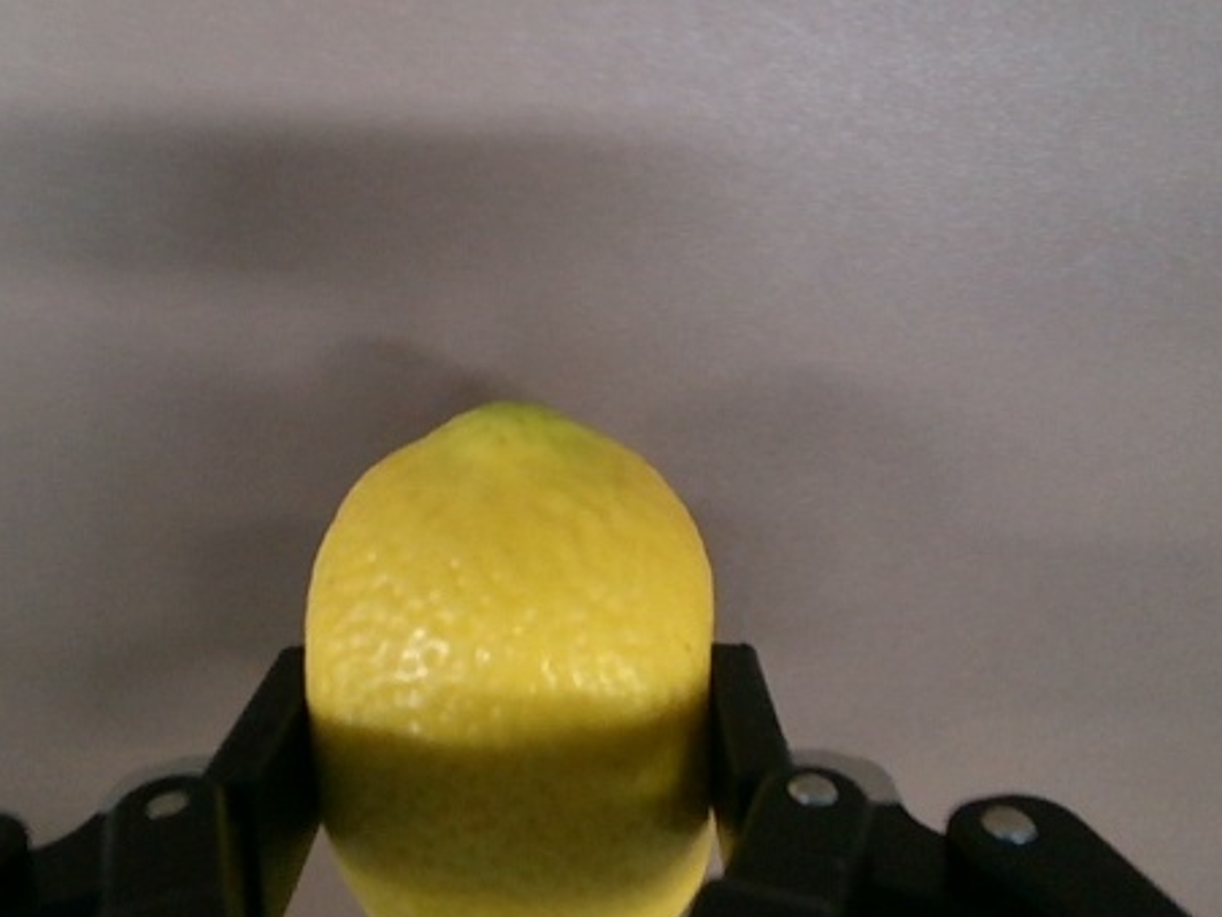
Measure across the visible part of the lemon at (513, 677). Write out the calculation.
Physical size ≈ 5.1 cm
Edges: (309, 677), (706, 677)
Apparent size = 706 − 309 = 397 px
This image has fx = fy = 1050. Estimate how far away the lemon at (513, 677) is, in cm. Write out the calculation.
Distance from the camera = focal length × physical size / apparent size = 1050 × 5.1 / 397 = 13.5 cm
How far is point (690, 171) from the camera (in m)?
0.20
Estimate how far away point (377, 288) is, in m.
0.21
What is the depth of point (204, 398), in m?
0.21
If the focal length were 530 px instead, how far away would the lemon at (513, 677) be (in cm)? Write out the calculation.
Distance from the camera = focal length × physical size / apparent size = 530 × 5.1 / 397 = 6.8 cm
